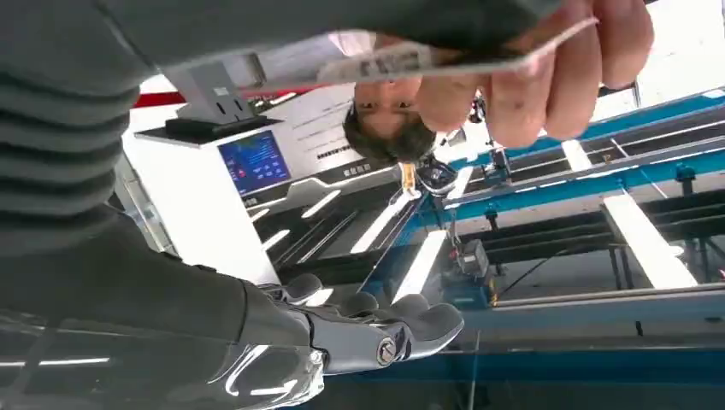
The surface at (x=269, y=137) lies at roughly 8.15 m from the camera.
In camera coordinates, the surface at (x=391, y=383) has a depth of 2.16 m.
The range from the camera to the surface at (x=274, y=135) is 7.96 m.
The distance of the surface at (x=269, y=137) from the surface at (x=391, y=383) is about 6.89 m.
